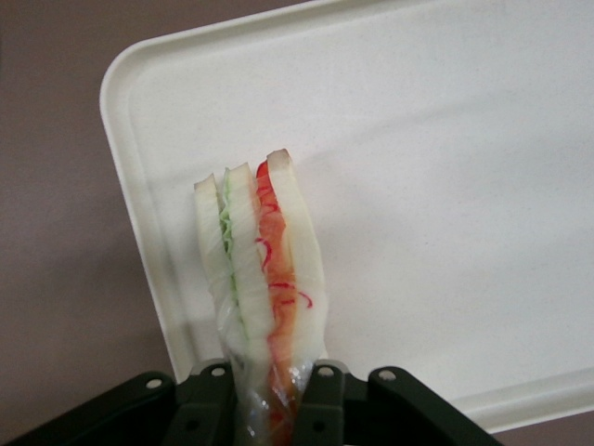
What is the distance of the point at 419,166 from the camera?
8.34 inches

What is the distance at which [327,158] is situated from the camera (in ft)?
0.688

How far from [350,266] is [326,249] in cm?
1.8

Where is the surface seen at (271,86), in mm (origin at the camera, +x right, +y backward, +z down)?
(-16, -205, -80)

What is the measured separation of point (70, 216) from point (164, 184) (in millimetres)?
61

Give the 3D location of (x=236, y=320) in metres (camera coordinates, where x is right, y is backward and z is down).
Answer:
(-0.024, -0.135, 0.035)

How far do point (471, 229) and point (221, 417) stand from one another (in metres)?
0.182

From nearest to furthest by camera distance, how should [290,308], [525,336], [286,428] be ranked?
[286,428] < [290,308] < [525,336]

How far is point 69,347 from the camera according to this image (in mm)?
220

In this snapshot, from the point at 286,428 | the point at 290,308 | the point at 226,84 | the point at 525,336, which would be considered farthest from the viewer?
the point at 525,336

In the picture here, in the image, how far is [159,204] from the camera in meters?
0.209

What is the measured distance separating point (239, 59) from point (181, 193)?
0.083 m

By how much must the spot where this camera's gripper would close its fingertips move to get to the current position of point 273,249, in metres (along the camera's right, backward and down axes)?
(0.001, 0.013, -0.043)

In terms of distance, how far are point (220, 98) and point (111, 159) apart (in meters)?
0.073

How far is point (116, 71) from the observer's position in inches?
7.60

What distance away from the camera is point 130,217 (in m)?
0.213

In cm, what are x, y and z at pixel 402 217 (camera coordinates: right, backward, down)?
(6.1, -21.5, -0.6)

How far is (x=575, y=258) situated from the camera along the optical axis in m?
0.221

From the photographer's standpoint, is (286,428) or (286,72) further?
(286,72)

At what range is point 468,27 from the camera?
0.204 meters

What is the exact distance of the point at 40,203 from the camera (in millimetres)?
211

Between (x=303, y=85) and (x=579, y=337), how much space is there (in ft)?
0.758

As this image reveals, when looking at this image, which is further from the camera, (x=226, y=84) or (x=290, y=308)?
(x=226, y=84)

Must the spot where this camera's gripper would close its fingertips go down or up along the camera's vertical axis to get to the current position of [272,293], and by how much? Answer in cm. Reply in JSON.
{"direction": "up", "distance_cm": 2.7}

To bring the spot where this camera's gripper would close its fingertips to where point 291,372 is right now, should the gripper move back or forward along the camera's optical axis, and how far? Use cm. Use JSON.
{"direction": "back", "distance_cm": 4.2}

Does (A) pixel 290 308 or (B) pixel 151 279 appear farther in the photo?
(B) pixel 151 279

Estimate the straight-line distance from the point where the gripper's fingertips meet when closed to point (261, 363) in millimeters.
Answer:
41
